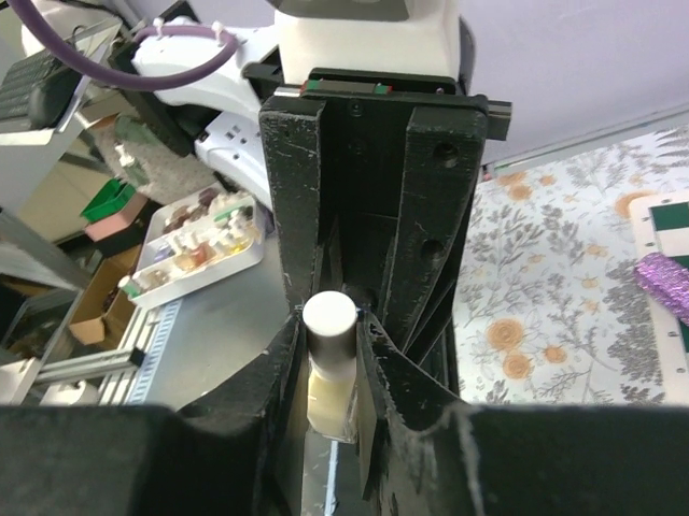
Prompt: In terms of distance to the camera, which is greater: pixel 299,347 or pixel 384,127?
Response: pixel 384,127

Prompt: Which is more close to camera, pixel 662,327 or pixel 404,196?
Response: pixel 404,196

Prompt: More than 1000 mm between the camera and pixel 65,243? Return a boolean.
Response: true

